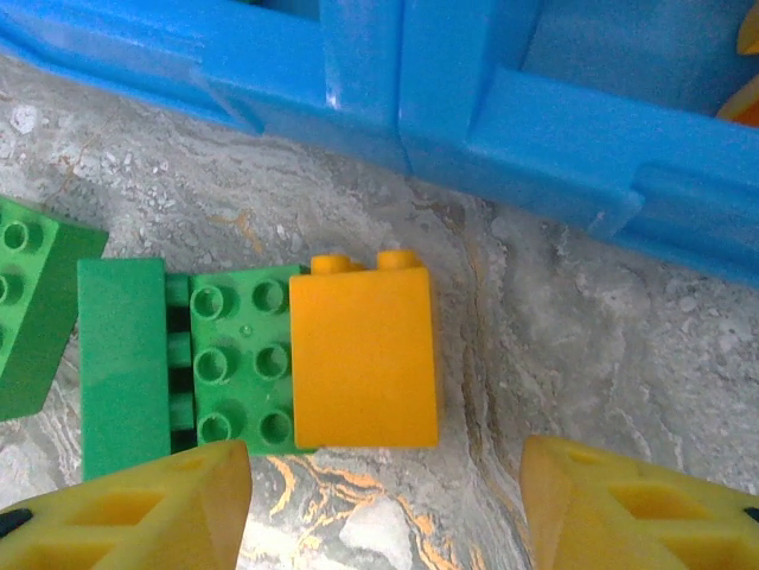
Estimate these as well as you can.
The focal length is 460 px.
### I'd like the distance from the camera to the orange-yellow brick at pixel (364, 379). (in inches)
Maybe 3.9 in.

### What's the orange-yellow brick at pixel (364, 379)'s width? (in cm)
That'd be about 3.1 cm.

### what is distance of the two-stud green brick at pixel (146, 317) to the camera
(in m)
I'd say 0.112 m.

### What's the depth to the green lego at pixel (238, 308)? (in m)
The green lego at pixel (238, 308) sits about 0.119 m away.

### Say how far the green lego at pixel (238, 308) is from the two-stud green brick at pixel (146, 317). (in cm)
~2.2 cm

